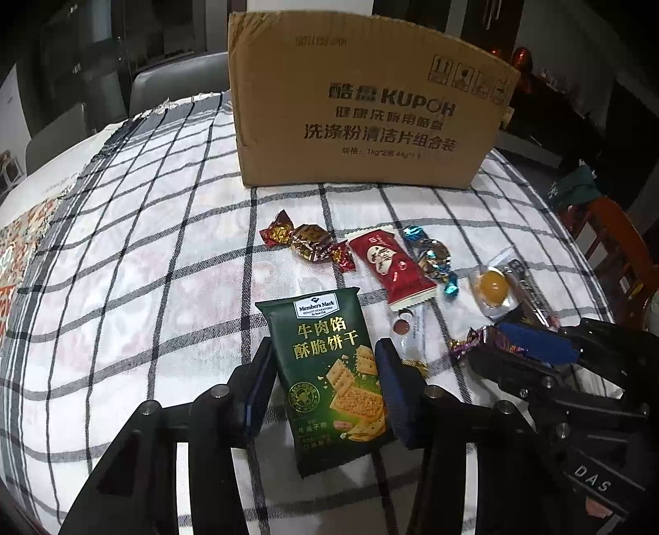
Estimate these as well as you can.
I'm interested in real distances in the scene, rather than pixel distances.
measured distance point [316, 357] to point [214, 93]: 599 millimeters
distance from camera to point [316, 357]: 107 millimeters
measured depth of point [465, 229]: 199 millimeters
point [384, 324] camera distance: 144 millimeters
